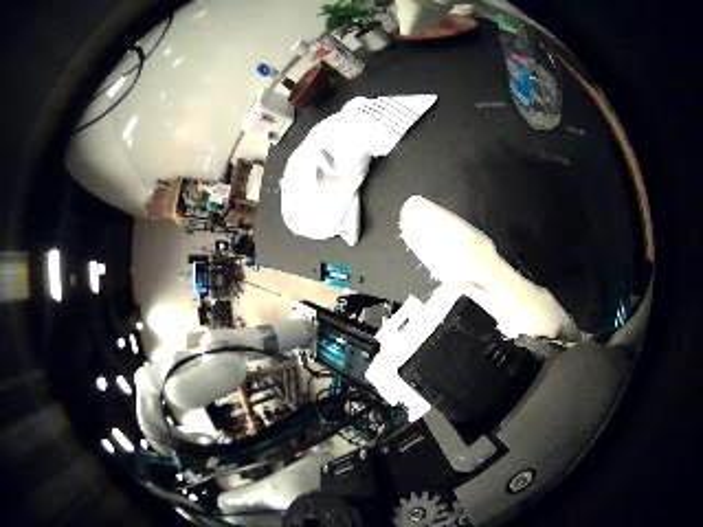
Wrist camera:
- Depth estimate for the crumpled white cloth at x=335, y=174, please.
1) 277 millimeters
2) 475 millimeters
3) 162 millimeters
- 1) 277 millimeters
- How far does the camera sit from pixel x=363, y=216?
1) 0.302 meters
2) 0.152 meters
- 1) 0.302 meters
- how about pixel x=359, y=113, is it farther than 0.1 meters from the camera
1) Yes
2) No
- 1) Yes
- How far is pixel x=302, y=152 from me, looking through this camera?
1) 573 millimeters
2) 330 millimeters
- 2) 330 millimeters
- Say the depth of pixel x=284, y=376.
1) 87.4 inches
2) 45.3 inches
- 1) 87.4 inches
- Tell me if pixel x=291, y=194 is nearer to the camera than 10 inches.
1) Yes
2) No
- 2) No
